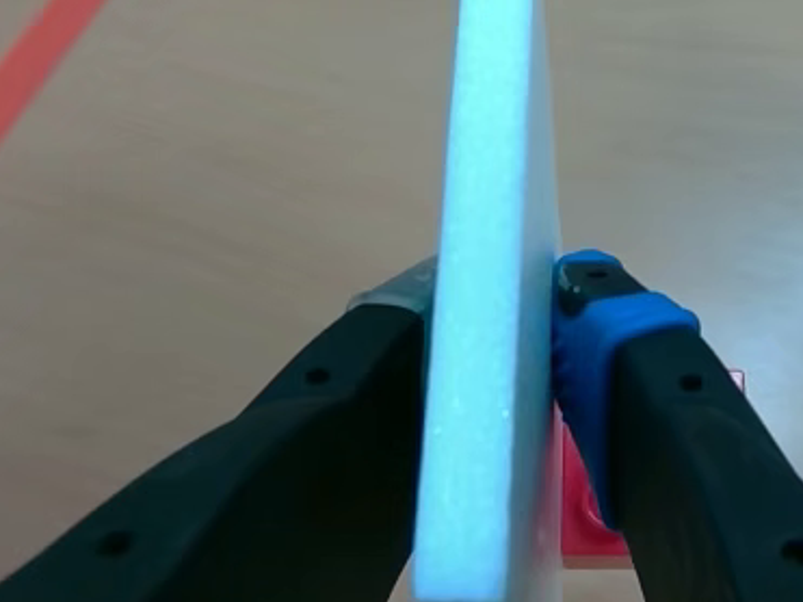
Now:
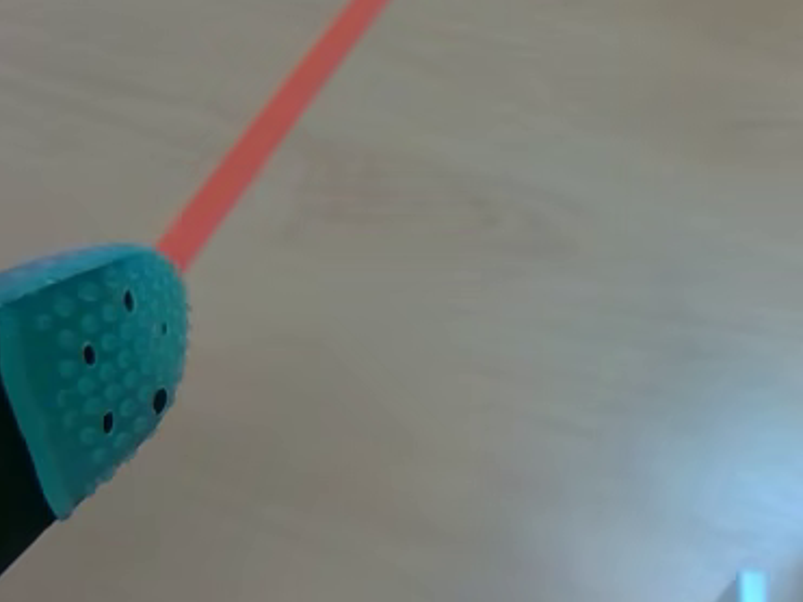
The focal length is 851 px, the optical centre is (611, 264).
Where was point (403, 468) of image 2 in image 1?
[361, 224]
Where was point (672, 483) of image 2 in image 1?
[688, 226]
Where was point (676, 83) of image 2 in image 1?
out of view
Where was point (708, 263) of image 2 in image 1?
out of view
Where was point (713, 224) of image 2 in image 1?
out of view
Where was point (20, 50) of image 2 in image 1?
out of view
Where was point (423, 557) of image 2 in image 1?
hidden
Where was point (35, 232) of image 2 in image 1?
out of view
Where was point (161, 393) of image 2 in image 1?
on the gripper
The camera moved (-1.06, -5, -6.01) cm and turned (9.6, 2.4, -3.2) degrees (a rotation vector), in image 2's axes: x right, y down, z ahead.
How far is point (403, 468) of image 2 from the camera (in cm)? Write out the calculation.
Same point in image 1: (361, 224)
Lens distortion: small
Corrected for the turn = (361, 224) rotated by (-9.6, -2.4, 3.2) degrees = (319, 352)
Parallax in y = 352 - 468 = -116 px
Pixels from centre = 352 - 264 = 88 px
Depth = (focal length · move down - pixels from centre · move ahead) / parallax = (851 · (-5) - 88 · (-6.01)) / (-116) = (-4255 - (-528.88)) / (-116) = -3726.12 / (-116) = 32.1 cm
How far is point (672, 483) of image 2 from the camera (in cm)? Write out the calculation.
Same point in image 1: (688, 226)
Lens distortion: small
Corrected for the turn = (688, 226) rotated by (-9.6, -2.4, 3.2) degrees = (651, 372)
Parallax in y = 372 - 483 = -111 px
Pixels from centre = 372 - 264 = 108 px
Depth = (focal length · move down - pixels from centre · move ahead) / parallax = (851 · (-5) - 108 · (-6.01)) / (-111) = (-4255 - (-649.08)) / (-111) = -3605.92 / (-111) = 32.5 cm
